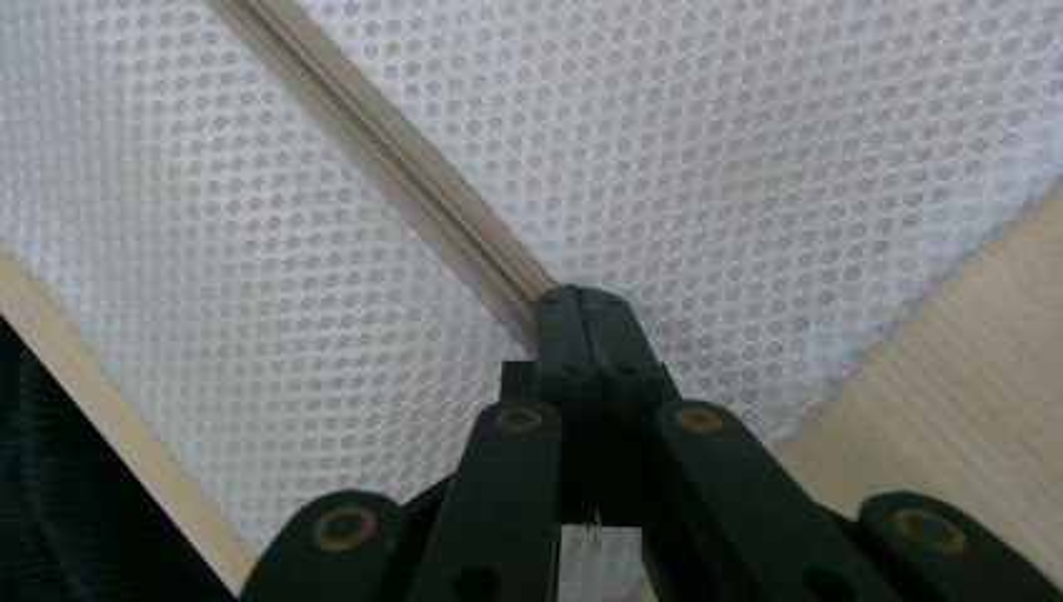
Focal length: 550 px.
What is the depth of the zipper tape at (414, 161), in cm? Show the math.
Actual size ~ 1.2 cm
Edges: (367, 175), (415, 130)
Size in pixels = sqrt((415 - 367)**2 + (175 - 130)**2) = 66 px
Depth = focal length * actual size / size in pixels = 550 * 1.2 / 66 = 10.0 cm
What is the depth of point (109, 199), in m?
0.120
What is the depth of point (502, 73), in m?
0.096
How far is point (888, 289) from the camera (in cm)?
10.3
